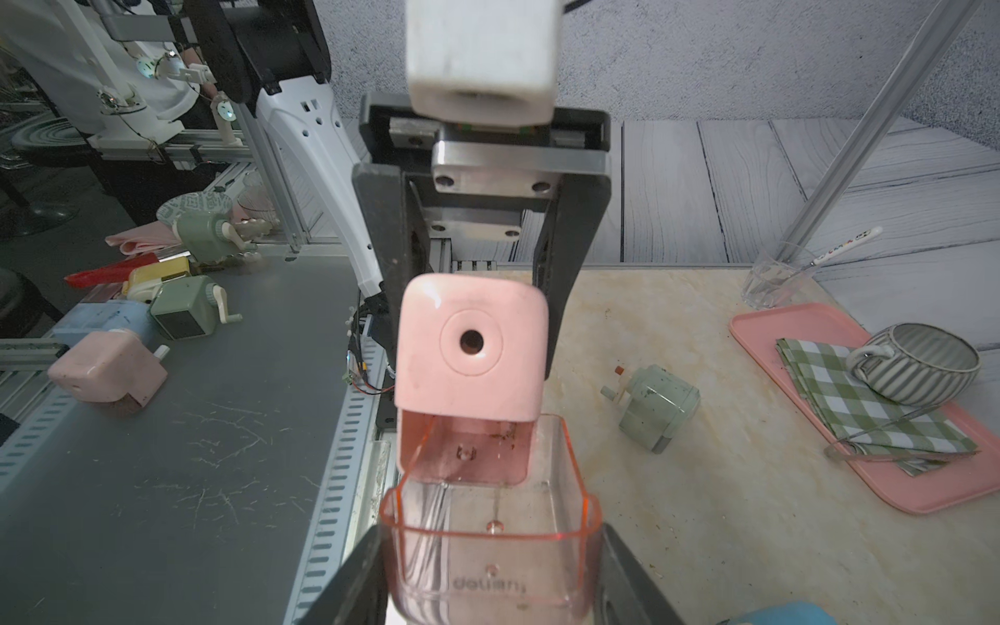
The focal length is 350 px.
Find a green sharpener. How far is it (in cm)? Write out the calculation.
Position in the image: (189, 307)
Edges: (179, 277), (205, 335)
Span in pixels = sqrt((205 - 179)^2 + (335 - 277)^2) = 64 px
Actual span ≈ 8.6 cm
Distance = focal length * actual span / span in pixels = 350 * 8.6 / 64 = 47.0 cm
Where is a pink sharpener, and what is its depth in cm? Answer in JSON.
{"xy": [109, 372], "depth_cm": 39.4}
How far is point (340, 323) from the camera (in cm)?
53.9
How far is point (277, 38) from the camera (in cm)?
30.1
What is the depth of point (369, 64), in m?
0.509
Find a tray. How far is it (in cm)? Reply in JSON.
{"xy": [894, 483], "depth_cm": 40.5}
